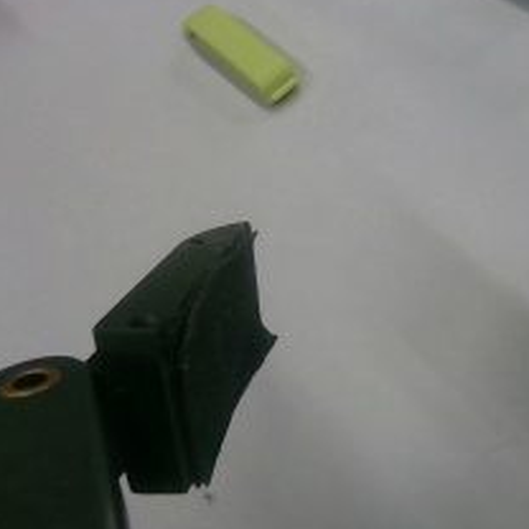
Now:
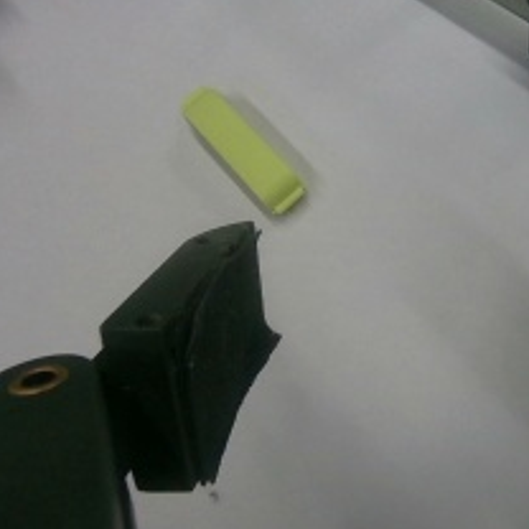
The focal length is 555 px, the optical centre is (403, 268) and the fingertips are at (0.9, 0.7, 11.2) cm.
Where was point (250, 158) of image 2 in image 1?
[247, 54]
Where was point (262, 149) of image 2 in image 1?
[259, 46]
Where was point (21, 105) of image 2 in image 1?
[24, 37]
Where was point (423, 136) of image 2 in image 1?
[404, 35]
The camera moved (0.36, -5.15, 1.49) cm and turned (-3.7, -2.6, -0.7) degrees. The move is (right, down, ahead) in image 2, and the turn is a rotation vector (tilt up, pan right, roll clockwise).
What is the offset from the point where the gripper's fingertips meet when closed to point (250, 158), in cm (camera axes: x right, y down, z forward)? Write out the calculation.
In image 1: (247, 54)
Lens distortion: small
Corrected for the turn = (247, 54) rotated by (3.7, 2.6, 0.7) degrees = (273, 13)
Shift in y = 13 - 158 = -145 px
Pixels from centre = 13 - 268 = -255 px
Depth = (focal length · move down - pixels from centre · move ahead) / shift = (555 · (-5.15) - (-255) · 1.49) / (-145) = (-2858.25 - (-379.95)) / (-145) = -2478.3 / (-145) = 17.1 cm
Right of the camera = (x - centre x) · depth / focal length = (250 - 403) · 17.1 / 555 = -4.7 cm
Down from the camera = (y - centre y) · depth / focal length = (158 - 268) · 17.1 / 555 = -3.4 cm
From the fingertips = (right, down, depth) - fingertips = (-4.7, -3.4, 17.1) - (0.9, 0.7, 11.2) = (-5.6, -4.1, 5.9) cm
Would the fingertips close on that exact spot? no
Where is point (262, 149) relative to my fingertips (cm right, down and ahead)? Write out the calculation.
In image 1: (259, 46)
Lens distortion: small
Corrected for the turn = (259, 46) rotated by (3.7, 2.6, 0.7) degrees = (285, 4)
Shift in y = 4 - 149 = -145 px
Pixels from centre = 4 - 268 = -264 px
Depth = (focal length · move down - pixels from centre · move ahead) / shift = (555 · (-5.15) - (-264) · 1.49) / (-145) = (-2858.25 - (-393.36)) / (-145) = -2464.89 / (-145) = 17.0 cm
Right of the camera = (x - centre x) · depth / focal length = (262 - 403) · 17.0 / 555 = -4.3 cm
Down from the camera = (y - centre y) · depth / focal length = (149 - 268) · 17.0 / 555 = -3.6 cm
From the fingertips = (right, down, depth) - fingertips = (-4.3, -3.6, 17.0) - (0.9, 0.7, 11.2) = (-5.2, -4.3, 5.8) cm
Would the fingertips close on that exact spot? no
